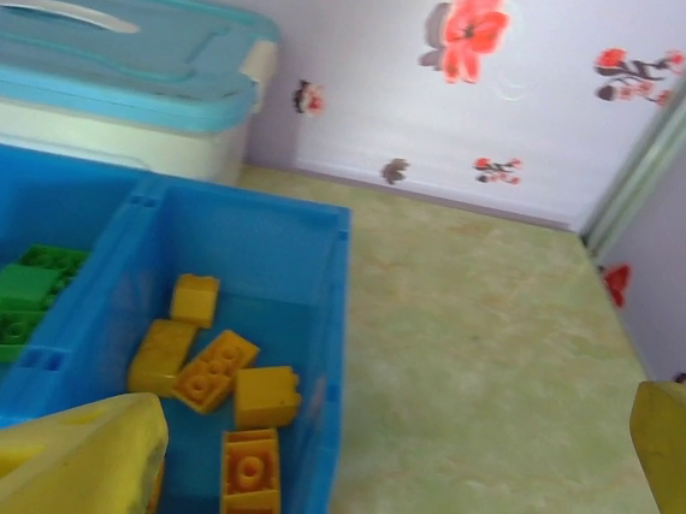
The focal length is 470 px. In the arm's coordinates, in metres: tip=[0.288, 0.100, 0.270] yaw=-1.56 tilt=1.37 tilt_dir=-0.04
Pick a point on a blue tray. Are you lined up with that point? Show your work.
Blue tray: pixel (277, 250)
Where the gripper would land if lowered straight down: below the picture
Offset right in the picture ≈ -0.055 m
Offset up in the picture ≈ 0.253 m
Picture right, in the arm's axes = (cos(yaw), sin(yaw)) = (cos(-1.56), sin(-1.56)) = (0.011, -1.000)
Picture up, in the arm's axes = (-sin(yaw), cos(yaw)) = (1.000, 0.011)
Move = offset right × picture right + offset up × picture up = -0.055 × (0.011, -1.000) + 0.253 × (1.000, 0.011) = (0.252, 0.058) m
Target = tip + move = (0.288, 0.100) + (0.252, 0.058) = (0.540, 0.158) m
Distance to move = √(0.252² + 0.058²) = 0.259 m
Lined up (within 0.02 m)? 0.259 ≥ 0.02, so no
